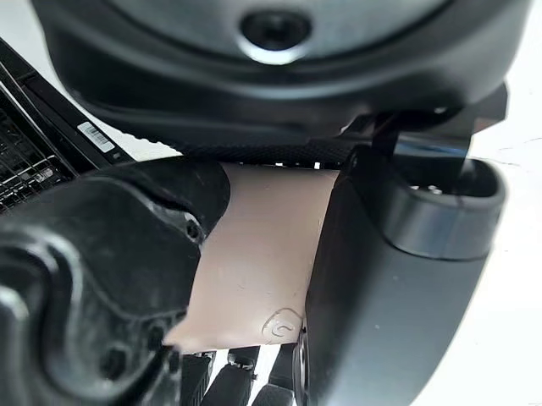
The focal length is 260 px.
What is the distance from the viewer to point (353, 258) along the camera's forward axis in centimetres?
6.2

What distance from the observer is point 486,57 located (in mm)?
45

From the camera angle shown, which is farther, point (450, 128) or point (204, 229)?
point (204, 229)

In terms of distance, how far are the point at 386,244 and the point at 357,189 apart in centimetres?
1.6

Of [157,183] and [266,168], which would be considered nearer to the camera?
[157,183]

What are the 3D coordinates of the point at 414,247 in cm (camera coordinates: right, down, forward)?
(2.6, 0.7, 5.0)

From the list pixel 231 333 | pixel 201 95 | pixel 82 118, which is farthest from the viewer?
pixel 82 118

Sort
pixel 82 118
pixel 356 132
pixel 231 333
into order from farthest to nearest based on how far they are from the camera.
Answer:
pixel 82 118
pixel 231 333
pixel 356 132

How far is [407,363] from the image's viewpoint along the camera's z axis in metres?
0.066

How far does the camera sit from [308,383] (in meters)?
0.088

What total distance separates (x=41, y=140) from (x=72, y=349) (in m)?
0.427

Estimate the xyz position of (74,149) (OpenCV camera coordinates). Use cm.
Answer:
(-27.3, -8.3, 33.2)

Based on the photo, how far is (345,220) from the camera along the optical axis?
0.068 metres

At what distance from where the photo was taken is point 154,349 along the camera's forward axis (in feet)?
0.200

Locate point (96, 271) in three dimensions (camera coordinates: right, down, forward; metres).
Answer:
(-0.035, 0.011, 0.048)

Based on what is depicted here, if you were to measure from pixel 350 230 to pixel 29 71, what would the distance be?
50.9 centimetres

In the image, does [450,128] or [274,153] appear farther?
[274,153]

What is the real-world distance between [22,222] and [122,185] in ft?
0.068

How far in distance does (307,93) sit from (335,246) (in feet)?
0.138

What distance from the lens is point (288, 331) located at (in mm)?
99

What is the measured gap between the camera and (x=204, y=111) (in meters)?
0.055

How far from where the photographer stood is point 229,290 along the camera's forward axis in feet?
0.314

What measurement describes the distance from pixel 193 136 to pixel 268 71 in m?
0.029
